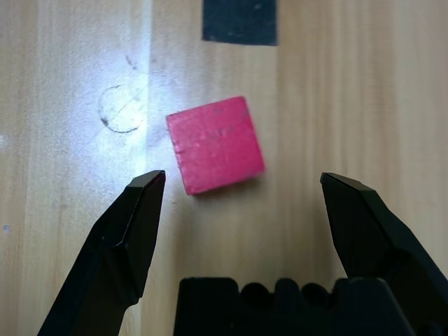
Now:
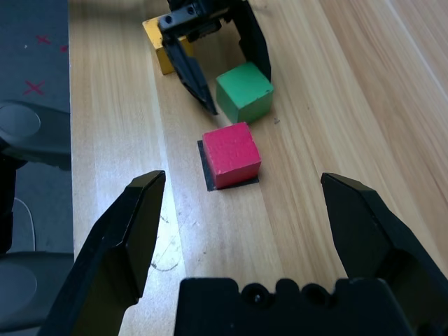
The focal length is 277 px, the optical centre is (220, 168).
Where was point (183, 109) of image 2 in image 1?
out of view
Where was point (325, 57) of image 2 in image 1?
out of view
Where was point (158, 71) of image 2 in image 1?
out of view
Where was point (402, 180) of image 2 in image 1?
out of view
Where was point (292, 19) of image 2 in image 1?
out of view
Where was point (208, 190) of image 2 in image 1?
[203, 35]
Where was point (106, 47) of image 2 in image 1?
out of view
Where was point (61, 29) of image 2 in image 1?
out of view
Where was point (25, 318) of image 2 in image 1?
out of view
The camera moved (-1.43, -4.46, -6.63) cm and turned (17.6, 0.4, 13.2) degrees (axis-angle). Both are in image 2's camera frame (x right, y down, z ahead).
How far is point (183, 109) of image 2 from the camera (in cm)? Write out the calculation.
Match in image 1: out of view, so can't triangulate
Estimated depth ≈ 29.5 cm
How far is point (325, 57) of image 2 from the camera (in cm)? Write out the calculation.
Match in image 1: out of view, so can't triangulate
Estimated depth ≈ 32.5 cm
